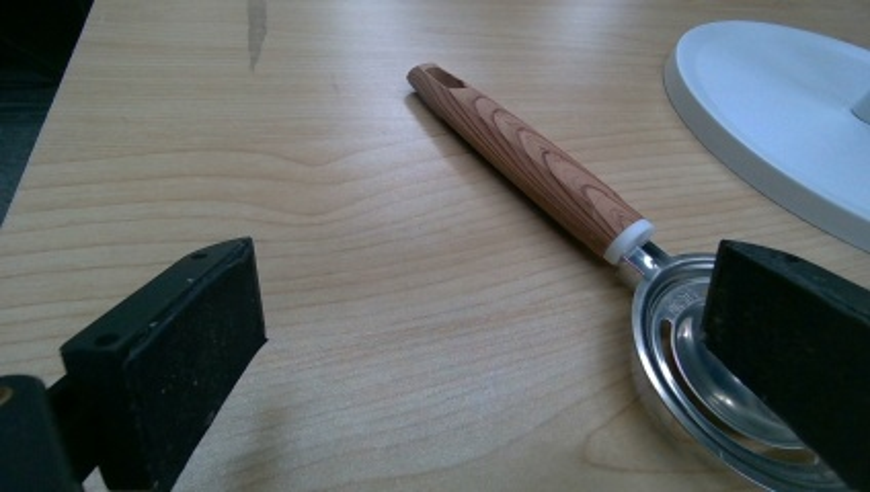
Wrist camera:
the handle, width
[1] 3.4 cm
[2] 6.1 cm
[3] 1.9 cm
3
